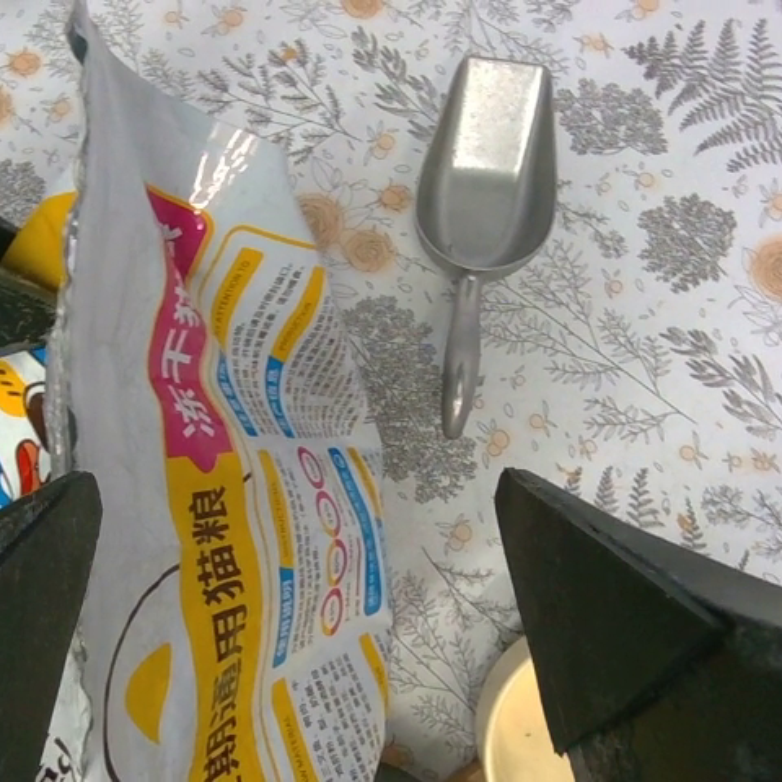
Q1. Tell me the sideways offset of the metal scoop at pixel column 487, row 183 relative to the end effector. [mm] Reply in plain English.
A1. That's 119 millimeters to the right.

Q2. how far in front of the tool tip is the metal scoop at pixel column 487, row 183, along the approach
[mm] Reply in plain English.
A2. Roughly 307 millimeters ahead of the tips.

